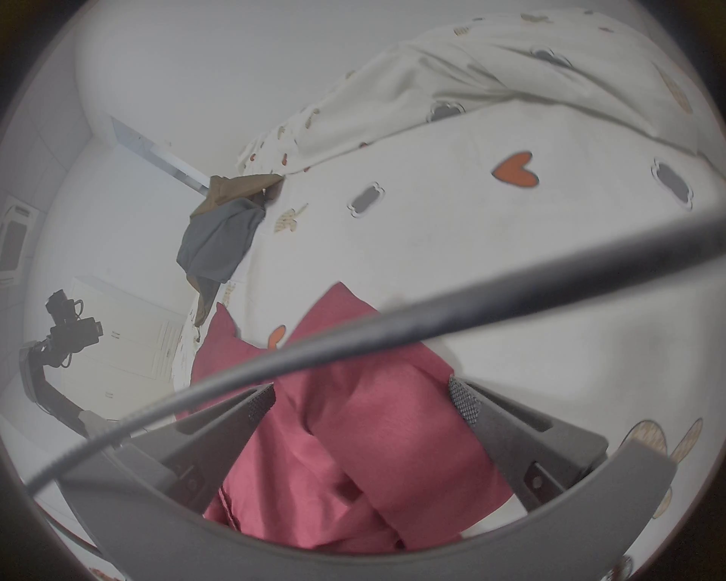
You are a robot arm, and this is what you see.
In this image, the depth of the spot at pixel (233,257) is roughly 42 centimetres.
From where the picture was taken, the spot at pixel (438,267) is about 12 centimetres away.
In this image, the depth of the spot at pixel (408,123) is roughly 21 centimetres.
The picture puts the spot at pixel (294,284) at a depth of 22 centimetres.
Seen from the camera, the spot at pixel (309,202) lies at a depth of 30 centimetres.
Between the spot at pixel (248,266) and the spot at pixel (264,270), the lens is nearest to the spot at pixel (264,270).
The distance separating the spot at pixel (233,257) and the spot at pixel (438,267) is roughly 47 centimetres.
